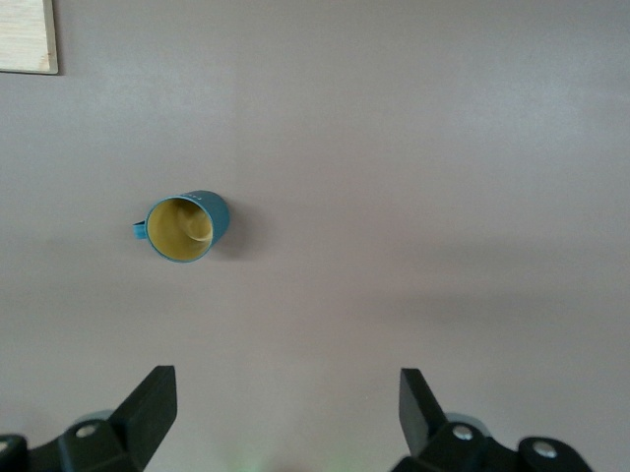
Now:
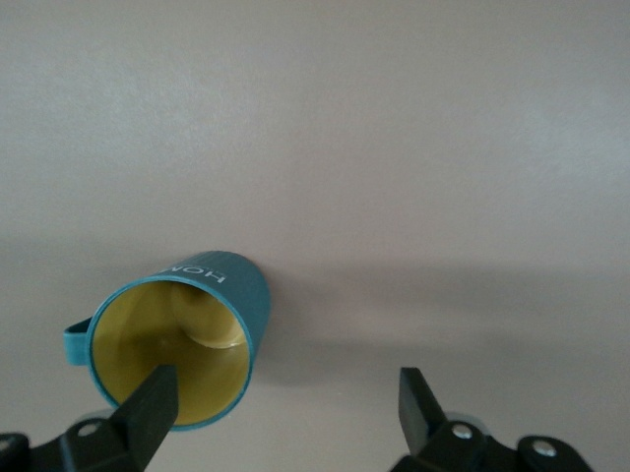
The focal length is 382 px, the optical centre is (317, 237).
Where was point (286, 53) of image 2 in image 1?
[227, 85]
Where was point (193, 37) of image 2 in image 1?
[179, 79]
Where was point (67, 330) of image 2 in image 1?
[133, 224]
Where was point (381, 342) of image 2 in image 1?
[288, 235]
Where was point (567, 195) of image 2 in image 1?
[380, 152]
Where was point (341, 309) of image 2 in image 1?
[266, 218]
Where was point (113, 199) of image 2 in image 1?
[144, 165]
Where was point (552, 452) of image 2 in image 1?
on the gripper
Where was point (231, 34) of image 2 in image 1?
[198, 76]
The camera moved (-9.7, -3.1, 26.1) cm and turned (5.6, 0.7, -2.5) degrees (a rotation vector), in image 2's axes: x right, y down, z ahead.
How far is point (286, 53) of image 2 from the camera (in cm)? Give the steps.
In image 1: (227, 85)
Lens distortion: small
With the camera's turn undone = (227, 85) rotated by (-5.6, -0.7, 2.5) degrees = (231, 123)
Shift in y = 123 − 53 = 70 px
Pixels from centre = 123 − 237 = -114 px
Depth = (focal length × move down − pixels from centre × move ahead) / shift = (382 × (-3.1) − (-114) × 26.1) / 70 = (-1184.2 − (-2975.4)) / 70 = 1791.2 / 70 = 25.6 cm
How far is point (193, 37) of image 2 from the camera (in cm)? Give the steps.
In image 1: (179, 79)
Lens distortion: small
With the camera's turn undone = (179, 79) rotated by (-5.6, -0.7, 2.5) degrees = (185, 115)
Shift in y = 115 − 37 = 78 px
Pixels from centre = 115 − 237 = -122 px
Depth = (focal length × move down − pixels from centre × move ahead) / shift = (382 × (-3.1) − (-122) × 26.1) / 78 = (-1184.2 − (-3184.2)) / 78 = 2000 / 78 = 25.6 cm
